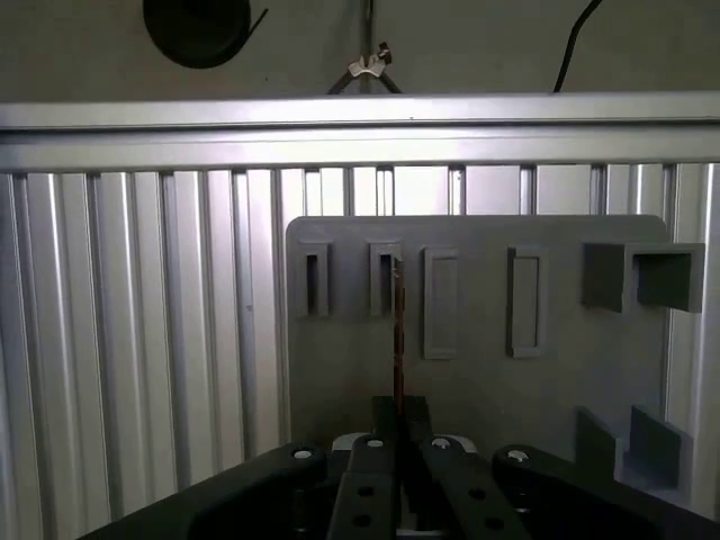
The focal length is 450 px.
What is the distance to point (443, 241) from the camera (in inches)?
9.28

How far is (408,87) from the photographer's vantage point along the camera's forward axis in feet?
3.415

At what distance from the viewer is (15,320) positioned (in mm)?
245

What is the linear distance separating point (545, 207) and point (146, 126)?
0.220m

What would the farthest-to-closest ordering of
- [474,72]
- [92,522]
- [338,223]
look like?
[474,72] > [92,522] > [338,223]

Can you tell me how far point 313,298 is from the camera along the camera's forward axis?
232 mm

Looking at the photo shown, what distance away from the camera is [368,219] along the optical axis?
0.234 metres

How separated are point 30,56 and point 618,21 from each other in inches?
54.77

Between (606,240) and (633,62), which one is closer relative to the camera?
(606,240)

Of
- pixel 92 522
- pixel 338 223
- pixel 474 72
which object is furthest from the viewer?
pixel 474 72

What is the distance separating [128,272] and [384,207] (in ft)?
0.479

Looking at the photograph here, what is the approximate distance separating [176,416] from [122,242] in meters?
0.103

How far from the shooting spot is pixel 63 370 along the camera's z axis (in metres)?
0.249

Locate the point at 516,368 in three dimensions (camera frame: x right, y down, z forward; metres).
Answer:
(0.086, 0.051, 0.244)

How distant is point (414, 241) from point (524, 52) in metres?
1.019

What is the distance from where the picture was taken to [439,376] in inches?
9.58

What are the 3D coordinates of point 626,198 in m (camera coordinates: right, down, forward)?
(0.147, -0.042, 0.245)

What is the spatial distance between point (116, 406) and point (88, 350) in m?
0.036

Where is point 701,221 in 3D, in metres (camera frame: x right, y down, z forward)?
(0.191, -0.030, 0.246)

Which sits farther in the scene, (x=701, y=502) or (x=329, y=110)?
(x=701, y=502)

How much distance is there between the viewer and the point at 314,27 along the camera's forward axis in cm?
102.0

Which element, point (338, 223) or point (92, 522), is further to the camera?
point (92, 522)

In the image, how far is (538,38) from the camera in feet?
3.413
